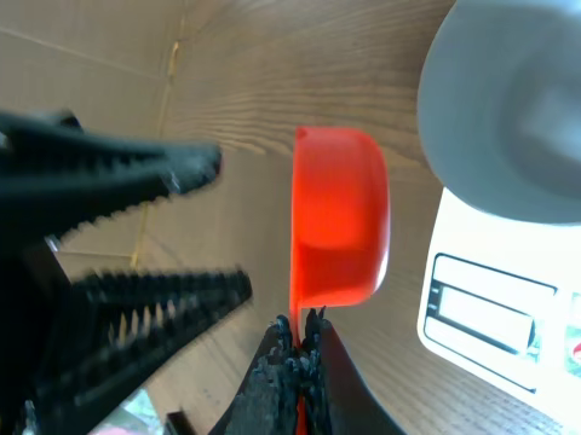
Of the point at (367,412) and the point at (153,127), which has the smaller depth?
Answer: The point at (367,412) sits closer.
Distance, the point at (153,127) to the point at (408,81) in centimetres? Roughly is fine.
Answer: That's roughly 65 cm.
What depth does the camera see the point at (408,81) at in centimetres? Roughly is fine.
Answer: The camera is 30 cm from the point at (408,81).
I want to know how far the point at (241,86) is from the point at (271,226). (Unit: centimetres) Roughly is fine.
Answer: approx 22 cm
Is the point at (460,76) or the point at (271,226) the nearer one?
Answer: Looks like the point at (460,76).
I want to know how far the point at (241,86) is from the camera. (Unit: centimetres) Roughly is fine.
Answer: It's about 53 cm away.
